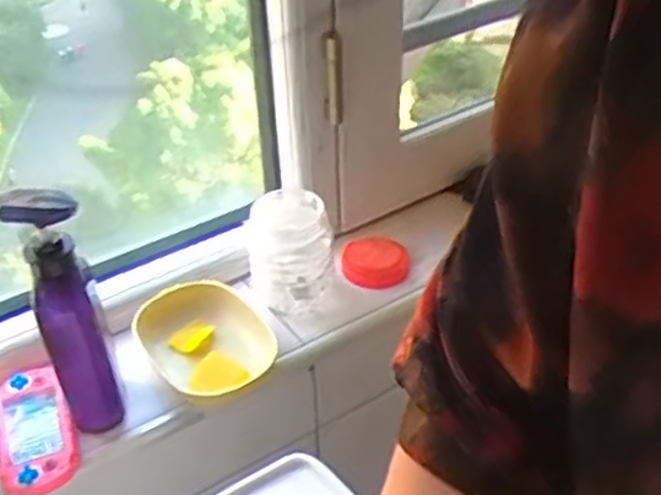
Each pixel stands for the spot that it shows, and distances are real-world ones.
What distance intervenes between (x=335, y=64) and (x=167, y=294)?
28.2 cm

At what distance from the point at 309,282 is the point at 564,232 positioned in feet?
1.544

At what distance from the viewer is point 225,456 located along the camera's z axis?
0.757 m

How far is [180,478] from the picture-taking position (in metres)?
0.732

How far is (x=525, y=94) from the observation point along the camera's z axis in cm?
29.0

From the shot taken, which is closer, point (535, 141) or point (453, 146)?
point (535, 141)

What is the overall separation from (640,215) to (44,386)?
1.938 ft

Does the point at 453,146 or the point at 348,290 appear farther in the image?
the point at 453,146

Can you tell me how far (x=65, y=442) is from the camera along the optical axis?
2.122 ft

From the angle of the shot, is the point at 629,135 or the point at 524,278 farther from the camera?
the point at 524,278

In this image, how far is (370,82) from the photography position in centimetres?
80.9

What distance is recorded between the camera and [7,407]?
0.691 meters

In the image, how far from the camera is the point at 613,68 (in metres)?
0.249

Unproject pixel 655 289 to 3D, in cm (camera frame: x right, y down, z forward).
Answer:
(10.7, 1.4, 26.4)

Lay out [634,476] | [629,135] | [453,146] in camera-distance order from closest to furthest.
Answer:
1. [629,135]
2. [634,476]
3. [453,146]

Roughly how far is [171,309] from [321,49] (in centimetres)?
29.3

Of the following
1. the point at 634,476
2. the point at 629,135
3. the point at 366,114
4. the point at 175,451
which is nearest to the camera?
the point at 629,135

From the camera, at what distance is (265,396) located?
74.4 cm

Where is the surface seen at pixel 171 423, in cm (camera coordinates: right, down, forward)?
(-14.2, 15.7, 69.5)

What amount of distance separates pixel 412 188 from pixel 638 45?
674 mm

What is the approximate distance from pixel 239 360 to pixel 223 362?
1.5cm

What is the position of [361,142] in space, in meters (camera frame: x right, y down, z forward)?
(0.032, -0.111, 0.837)

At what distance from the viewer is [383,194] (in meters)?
0.891
